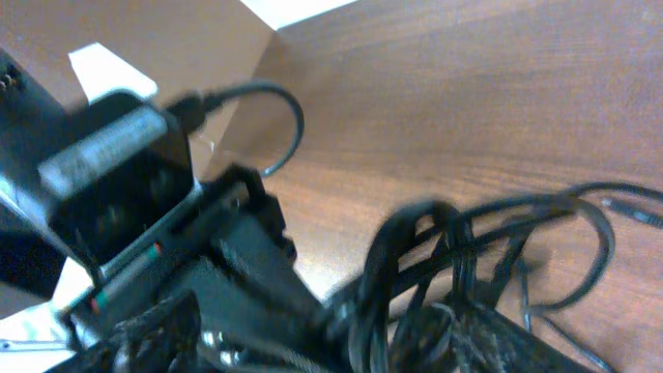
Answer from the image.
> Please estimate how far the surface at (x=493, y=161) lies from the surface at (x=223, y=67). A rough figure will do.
Best guess: 83 cm.
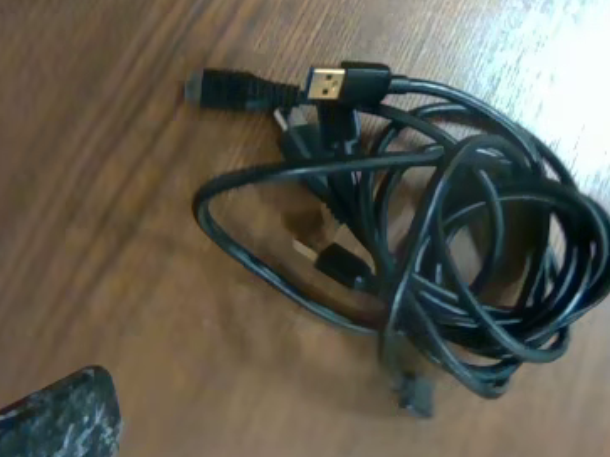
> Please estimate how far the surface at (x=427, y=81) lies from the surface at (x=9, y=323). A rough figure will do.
Best guess: 19 cm.
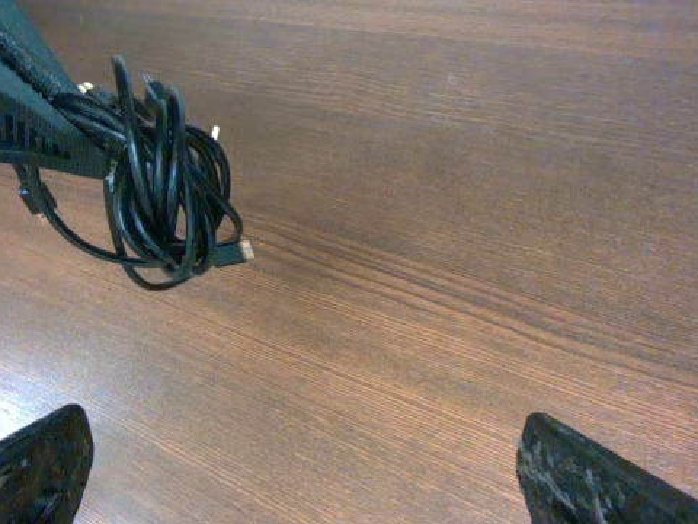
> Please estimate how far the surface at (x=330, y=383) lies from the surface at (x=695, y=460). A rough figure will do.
Best guess: 23 cm.
